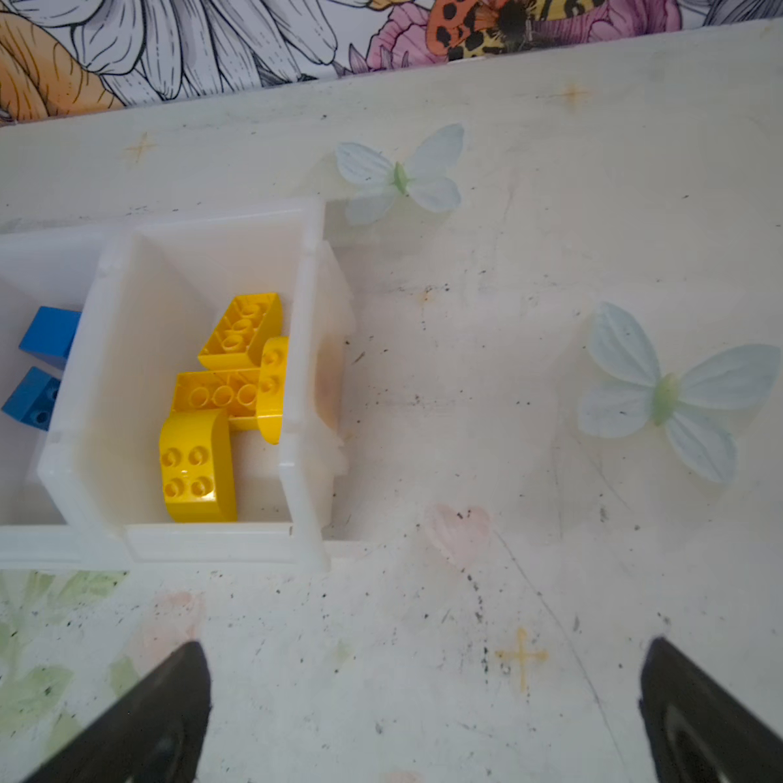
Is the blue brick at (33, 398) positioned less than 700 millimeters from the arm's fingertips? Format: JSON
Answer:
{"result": true}
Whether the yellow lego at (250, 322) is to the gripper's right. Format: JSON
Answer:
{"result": false}
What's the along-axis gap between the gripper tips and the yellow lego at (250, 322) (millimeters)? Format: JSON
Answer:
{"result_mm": 214}
